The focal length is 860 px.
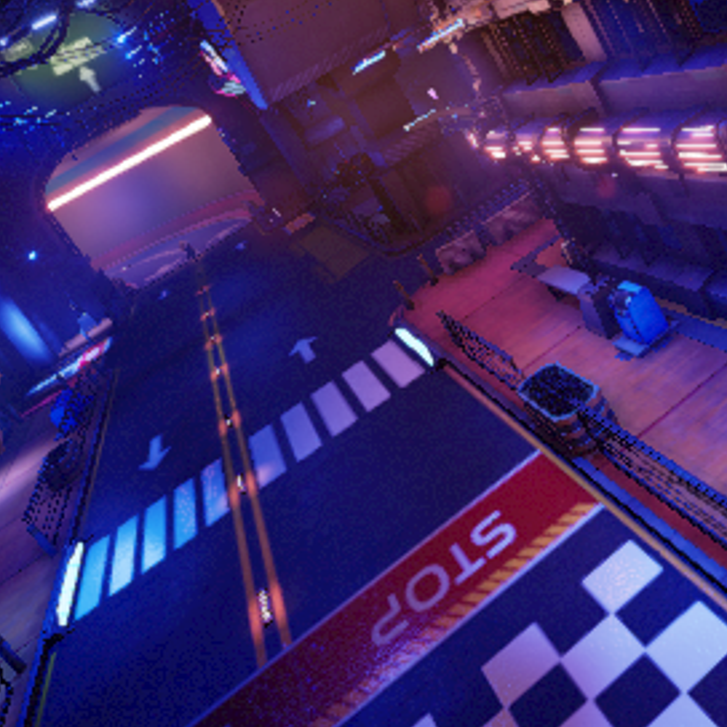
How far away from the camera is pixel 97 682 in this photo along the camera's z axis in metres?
19.8

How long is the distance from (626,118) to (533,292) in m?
9.63

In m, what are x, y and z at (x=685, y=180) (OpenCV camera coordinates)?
(5.56, -3.12, 13.82)

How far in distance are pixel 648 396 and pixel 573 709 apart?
6.01 metres

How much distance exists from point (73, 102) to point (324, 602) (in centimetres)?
5006

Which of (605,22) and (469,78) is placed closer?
(605,22)

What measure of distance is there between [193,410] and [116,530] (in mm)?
6545

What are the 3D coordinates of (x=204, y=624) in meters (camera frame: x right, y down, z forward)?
(-2.85, 4.85, 19.09)

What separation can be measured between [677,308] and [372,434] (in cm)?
813

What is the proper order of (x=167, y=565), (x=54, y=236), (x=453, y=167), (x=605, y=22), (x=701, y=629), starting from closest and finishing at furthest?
(x=701, y=629)
(x=605, y=22)
(x=167, y=565)
(x=453, y=167)
(x=54, y=236)

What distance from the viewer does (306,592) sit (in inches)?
698

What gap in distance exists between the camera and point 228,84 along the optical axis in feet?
162

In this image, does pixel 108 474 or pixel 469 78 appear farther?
pixel 469 78

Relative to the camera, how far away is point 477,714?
40.8 feet

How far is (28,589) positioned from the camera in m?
26.0

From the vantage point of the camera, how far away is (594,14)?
14.1 m

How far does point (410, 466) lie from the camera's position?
1933 cm

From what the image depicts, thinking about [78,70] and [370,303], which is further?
[78,70]

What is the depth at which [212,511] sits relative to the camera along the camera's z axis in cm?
2366

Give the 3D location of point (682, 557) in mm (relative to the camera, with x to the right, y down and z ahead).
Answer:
(4543, 2694, 12175)

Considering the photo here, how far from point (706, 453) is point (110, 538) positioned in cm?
1784

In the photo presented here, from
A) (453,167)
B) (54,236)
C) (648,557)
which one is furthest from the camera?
(54,236)

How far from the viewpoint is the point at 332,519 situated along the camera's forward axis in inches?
766
